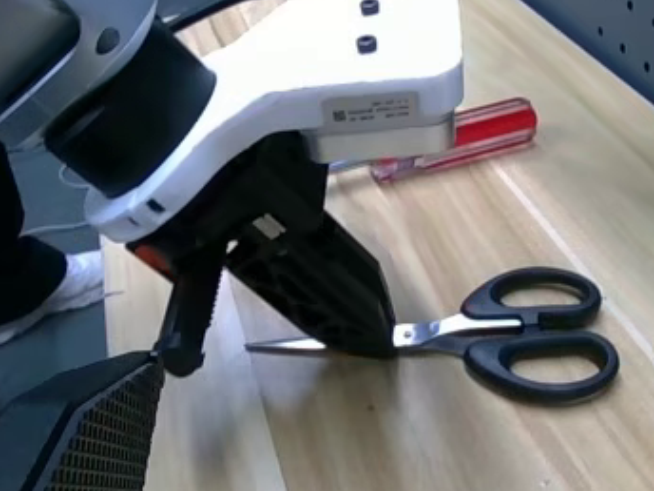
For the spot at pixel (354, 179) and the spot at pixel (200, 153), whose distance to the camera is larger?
The spot at pixel (354, 179)
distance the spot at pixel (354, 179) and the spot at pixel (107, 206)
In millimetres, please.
About 171 millimeters
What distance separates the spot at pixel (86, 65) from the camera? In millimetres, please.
About 189 millimeters
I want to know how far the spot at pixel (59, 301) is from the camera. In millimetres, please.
About 1231 millimeters
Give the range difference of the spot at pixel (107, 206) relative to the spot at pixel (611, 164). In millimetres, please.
About -143 millimeters
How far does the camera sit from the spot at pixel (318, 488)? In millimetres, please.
About 238 millimeters
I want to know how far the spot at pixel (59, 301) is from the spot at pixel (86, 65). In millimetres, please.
About 1117 millimeters
